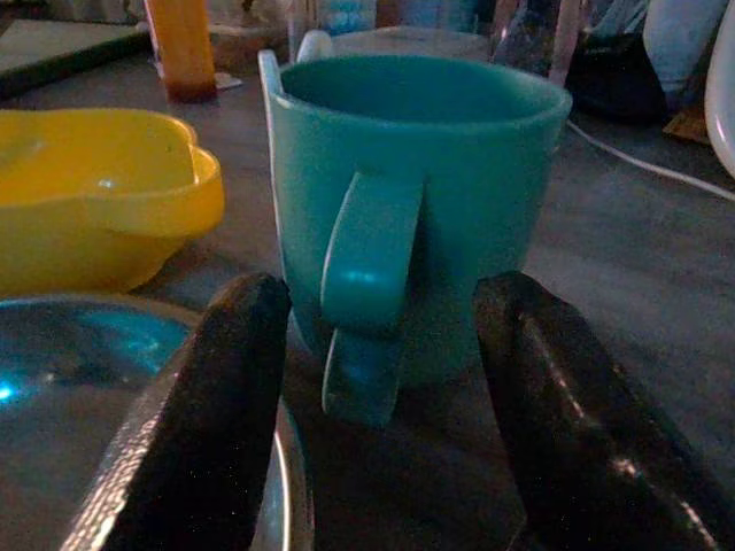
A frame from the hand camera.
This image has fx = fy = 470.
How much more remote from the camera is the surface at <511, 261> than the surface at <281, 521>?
3.1 centimeters
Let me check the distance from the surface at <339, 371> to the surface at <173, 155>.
15.4 centimeters
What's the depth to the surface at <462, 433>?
13.4 centimeters
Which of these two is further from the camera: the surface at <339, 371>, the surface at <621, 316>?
The surface at <621, 316>
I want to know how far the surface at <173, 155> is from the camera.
20.6 centimeters
